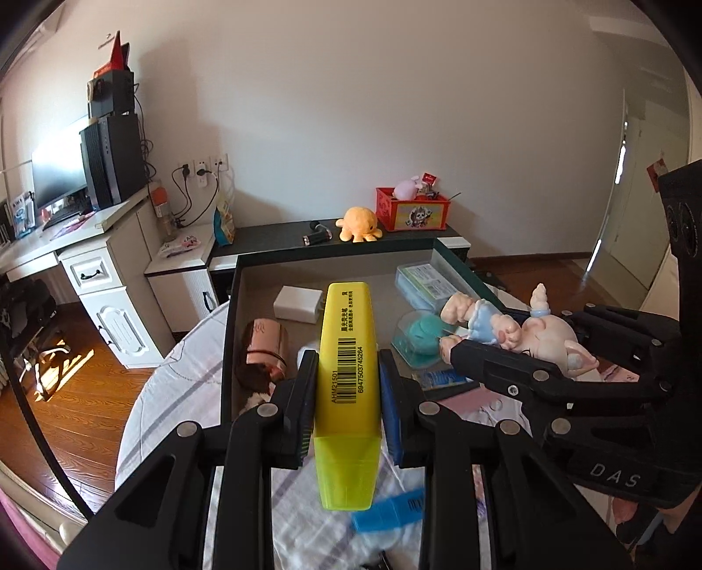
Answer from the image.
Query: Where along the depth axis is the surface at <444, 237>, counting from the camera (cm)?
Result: 123.1cm
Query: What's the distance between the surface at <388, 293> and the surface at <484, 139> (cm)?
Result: 148.3cm
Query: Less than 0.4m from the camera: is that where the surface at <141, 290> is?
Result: No
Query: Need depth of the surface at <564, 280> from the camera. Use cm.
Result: 176.3cm
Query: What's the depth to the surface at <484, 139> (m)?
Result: 1.264m
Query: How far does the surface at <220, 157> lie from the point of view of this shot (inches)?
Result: 41.6in
